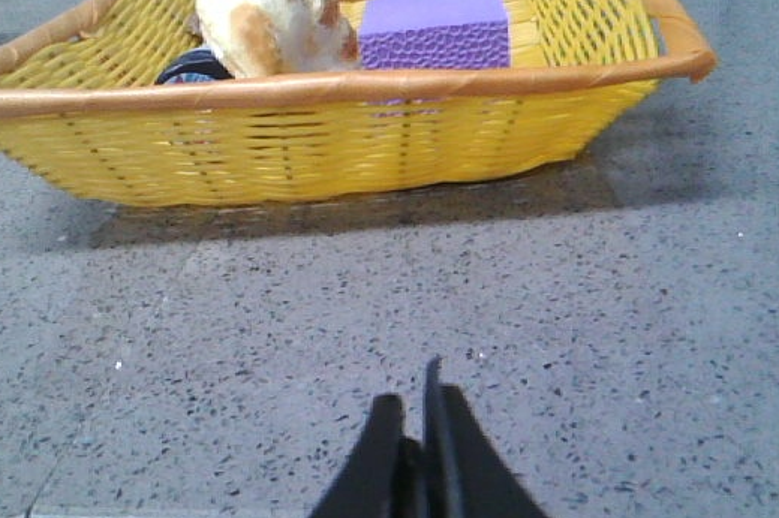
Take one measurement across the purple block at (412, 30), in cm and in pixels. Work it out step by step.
Real span ~ 5.8 cm
Opposite edges: (358, 33), (506, 25)
Span in pixels = sqrt((506 - 358)**2 + (33 - 25)**2) = 148 px
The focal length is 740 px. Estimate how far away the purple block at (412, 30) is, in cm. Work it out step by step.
Depth = focal length * real span / span in pixels = 740 * 5.8 / 148 = 29.0 cm
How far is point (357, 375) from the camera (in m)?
0.226
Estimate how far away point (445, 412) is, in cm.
10.3
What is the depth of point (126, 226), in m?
0.319
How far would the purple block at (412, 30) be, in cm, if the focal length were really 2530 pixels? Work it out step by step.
Depth = focal length * real span / span in pixels = 2530 * 5.8 / 148 = 99.1 cm
